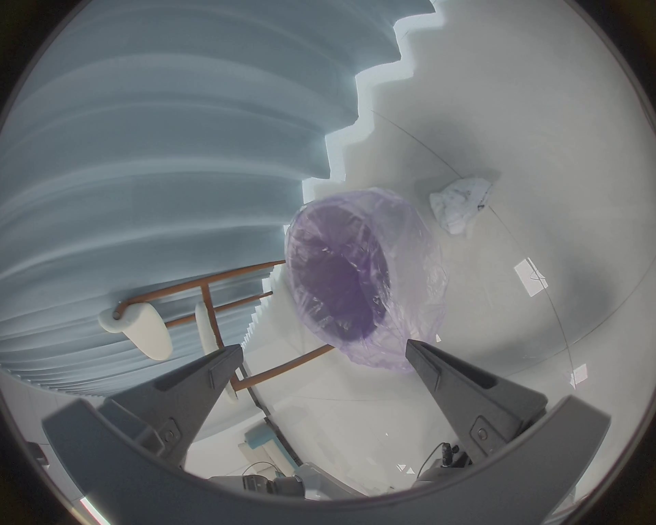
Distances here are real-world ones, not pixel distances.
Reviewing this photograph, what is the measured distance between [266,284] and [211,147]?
2.750 ft

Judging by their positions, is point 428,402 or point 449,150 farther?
point 428,402

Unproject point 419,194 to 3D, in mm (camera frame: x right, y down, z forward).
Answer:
(205, -151, 356)

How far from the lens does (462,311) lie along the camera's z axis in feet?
1.074

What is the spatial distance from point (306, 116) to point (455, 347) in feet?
2.207

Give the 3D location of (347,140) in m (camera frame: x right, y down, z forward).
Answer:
(0.058, -0.350, 0.450)

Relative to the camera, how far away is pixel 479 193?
238mm

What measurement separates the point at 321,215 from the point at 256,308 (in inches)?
50.04

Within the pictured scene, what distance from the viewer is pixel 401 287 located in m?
0.184

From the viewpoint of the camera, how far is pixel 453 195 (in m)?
0.275

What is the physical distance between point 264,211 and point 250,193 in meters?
0.070

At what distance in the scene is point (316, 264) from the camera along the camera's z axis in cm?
34.5

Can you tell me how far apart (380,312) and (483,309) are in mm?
280

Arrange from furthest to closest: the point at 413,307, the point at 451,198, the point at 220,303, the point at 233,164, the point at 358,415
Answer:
the point at 220,303
the point at 358,415
the point at 233,164
the point at 451,198
the point at 413,307

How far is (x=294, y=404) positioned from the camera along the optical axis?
4.051 feet

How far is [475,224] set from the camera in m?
0.285

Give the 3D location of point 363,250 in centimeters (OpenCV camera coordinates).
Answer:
(4.3, -1.5, 21.3)

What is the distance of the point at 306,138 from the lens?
419mm

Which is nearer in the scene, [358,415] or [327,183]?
[327,183]

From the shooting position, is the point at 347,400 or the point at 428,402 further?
the point at 347,400

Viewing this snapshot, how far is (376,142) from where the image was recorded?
0.391 meters

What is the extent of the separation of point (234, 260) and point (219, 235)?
10.3 centimetres

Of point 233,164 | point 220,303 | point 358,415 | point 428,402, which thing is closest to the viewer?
point 233,164
